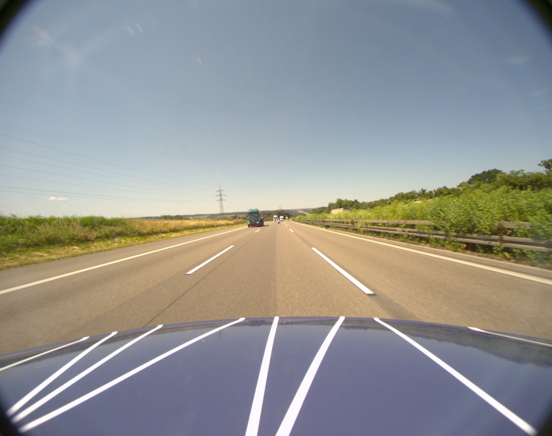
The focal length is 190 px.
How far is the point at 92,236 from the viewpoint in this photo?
14647 millimetres

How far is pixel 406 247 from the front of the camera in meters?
9.01

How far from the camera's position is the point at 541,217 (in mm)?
4828

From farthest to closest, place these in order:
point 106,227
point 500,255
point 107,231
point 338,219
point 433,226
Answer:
point 338,219
point 106,227
point 107,231
point 433,226
point 500,255

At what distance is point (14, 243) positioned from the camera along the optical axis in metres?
10.3

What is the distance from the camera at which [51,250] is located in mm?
11514

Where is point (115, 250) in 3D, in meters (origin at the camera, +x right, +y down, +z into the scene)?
(-10.27, 1.95, 12.30)

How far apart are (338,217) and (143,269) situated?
1912cm

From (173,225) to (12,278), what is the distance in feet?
62.8

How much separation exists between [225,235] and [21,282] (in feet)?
48.1

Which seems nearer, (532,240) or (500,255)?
(532,240)

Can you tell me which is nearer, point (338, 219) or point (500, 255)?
point (500, 255)

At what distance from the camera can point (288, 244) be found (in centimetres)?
1241

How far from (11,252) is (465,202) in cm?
2080

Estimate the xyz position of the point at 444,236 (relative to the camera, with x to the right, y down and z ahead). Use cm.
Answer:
(652, 65, 755)

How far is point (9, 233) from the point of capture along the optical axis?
36.1 feet

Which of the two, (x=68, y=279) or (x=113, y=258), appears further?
(x=113, y=258)

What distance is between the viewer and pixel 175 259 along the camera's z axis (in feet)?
28.5

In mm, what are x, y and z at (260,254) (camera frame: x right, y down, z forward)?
(-774, 1603, 8944)

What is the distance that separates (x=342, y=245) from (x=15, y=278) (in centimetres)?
1324

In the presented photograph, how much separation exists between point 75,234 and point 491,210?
22064 mm

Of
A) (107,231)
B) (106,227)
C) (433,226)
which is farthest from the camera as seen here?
(106,227)

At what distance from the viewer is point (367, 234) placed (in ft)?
44.4
